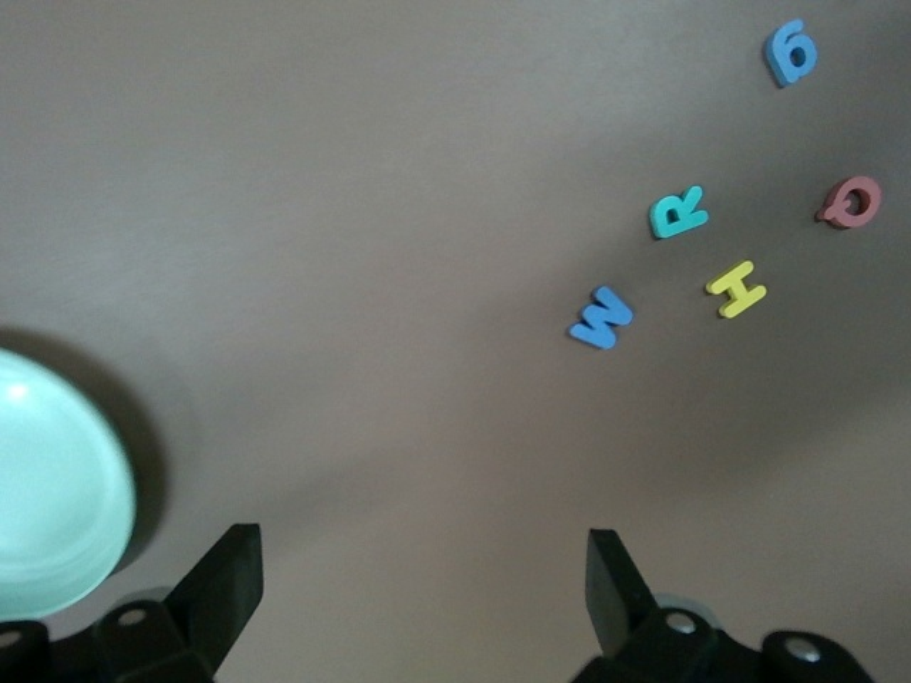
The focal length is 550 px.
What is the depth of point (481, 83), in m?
0.334
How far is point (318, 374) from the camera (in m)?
0.372
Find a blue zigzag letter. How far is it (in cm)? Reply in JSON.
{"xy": [605, 313], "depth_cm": 36.9}
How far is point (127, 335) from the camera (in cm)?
35.6
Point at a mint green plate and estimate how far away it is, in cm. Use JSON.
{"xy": [67, 494], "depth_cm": 37.6}
